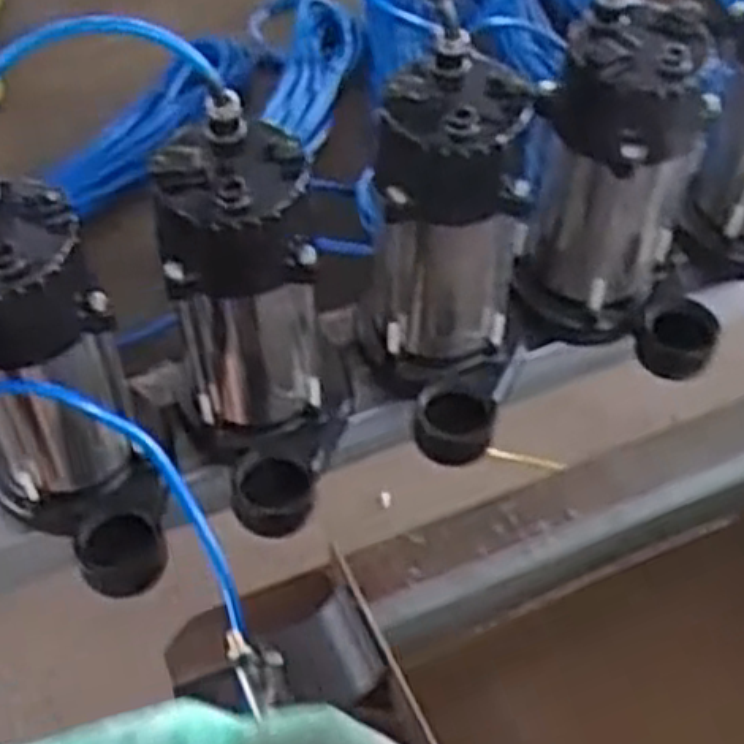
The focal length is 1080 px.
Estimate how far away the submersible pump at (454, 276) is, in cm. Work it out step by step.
Edge pixels: (463, 35), (424, 455)
True size ≈ 27.2 cm
Size in pixels = √((463 − 424)² + (455 − 35)²) = 422 px
Depth = focal length × true size / size in pixels = 1080 × 27.2 / 422 = 69.6 cm
